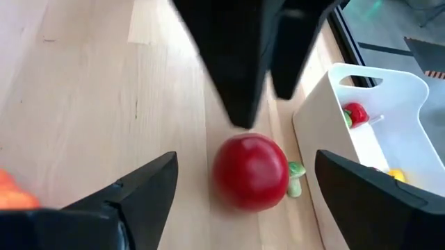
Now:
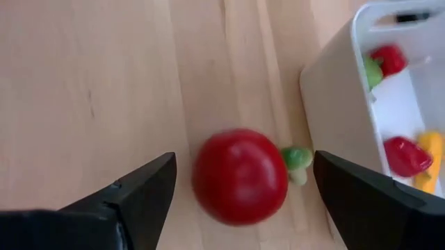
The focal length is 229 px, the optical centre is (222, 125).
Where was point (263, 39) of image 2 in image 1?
[266, 90]
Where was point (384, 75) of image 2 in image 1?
[352, 123]
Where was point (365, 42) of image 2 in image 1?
[337, 97]
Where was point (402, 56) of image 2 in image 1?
[363, 111]
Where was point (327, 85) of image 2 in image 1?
[314, 115]
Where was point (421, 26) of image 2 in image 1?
[372, 90]
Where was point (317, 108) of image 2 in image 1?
[307, 135]
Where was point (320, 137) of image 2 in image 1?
[310, 157]
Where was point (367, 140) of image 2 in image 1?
[344, 143]
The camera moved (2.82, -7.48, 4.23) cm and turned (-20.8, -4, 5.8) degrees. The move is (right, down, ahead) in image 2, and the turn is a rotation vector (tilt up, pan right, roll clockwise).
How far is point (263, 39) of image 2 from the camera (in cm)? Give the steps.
Same point in image 1: (266, 90)
Lens distortion: small
Without the rotation = (266, 90) rotated by (20.8, 4, -5.8) degrees = (281, -12)
Disparity in y = -12 − 39 = -51 px
Pixels from centre = -12 − 125 = -137 px
Depth = (focal length × move down − pixels from centre × move ahead) / disparity = (229 × (-7.48) − (-137) × 4.23) / (-51) = (-1712.92 − (-579.51)) / (-51) = -1133.41 / (-51) = 22.2 cm
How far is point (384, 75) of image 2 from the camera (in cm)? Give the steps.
Same point in image 1: (352, 123)
Lens distortion: small
Without the rotation = (352, 123) rotated by (20.8, 4, -5.8) degrees = (381, 17)
Disparity in y = 17 − 75 = -58 px
Pixels from centre = 17 − 125 = -108 px
Depth = (focal length × move down − pixels from centre × move ahead) / disparity = (229 × (-7.48) − (-108) × 4.23) / (-58) = (-1712.92 − (-456.84)) / (-58) = -1256.08 / (-58) = 21.7 cm
